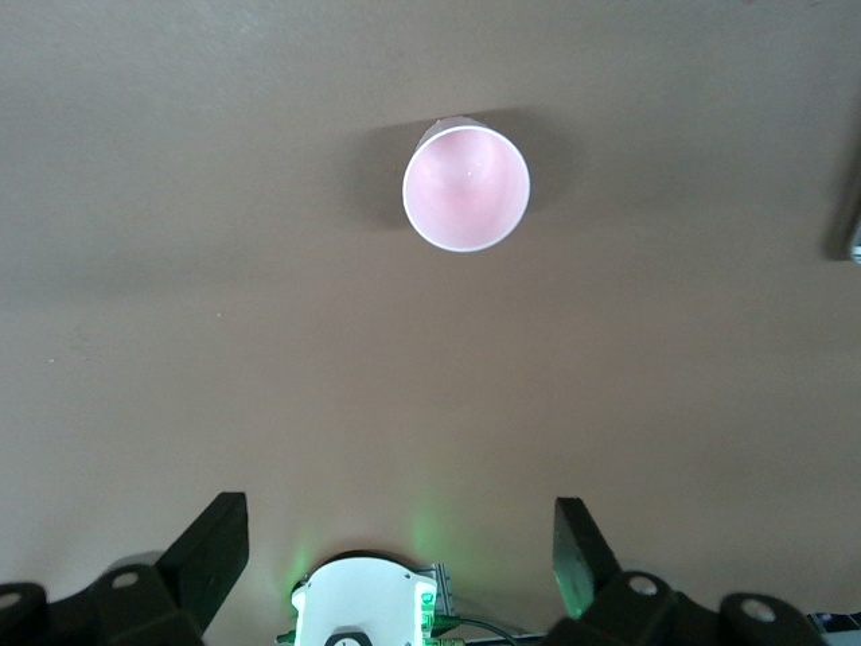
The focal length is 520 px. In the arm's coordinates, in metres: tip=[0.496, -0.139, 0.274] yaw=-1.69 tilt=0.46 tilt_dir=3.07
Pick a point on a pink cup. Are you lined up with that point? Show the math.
Pink cup: at (467, 174)
Where the gripper would land: (410, 219)
Gap right in the picture ≈ 0.044 m
Gap up in the picture ≈ 0.036 m
Picture right, in the arm's axes = (cos(yaw), sin(yaw)) = (cos(-1.69), sin(-1.69)) = (-0.119, -0.993)
Picture up, in the arm's axes = (-sin(yaw), cos(yaw)) = (0.993, -0.119)
Move = gap right × picture right + gap up × picture up = 0.044 × (-0.119, -0.993) + 0.036 × (0.993, -0.119) = (0.031, -0.048) m
Target = tip + move = (0.496, -0.139) + (0.031, -0.048) = (0.527, -0.187) m
Distance to move = √(0.031² + (-0.048)²) = 0.057 m
Lined up (within 0.02 m)? 0.057 ≥ 0.02, so no
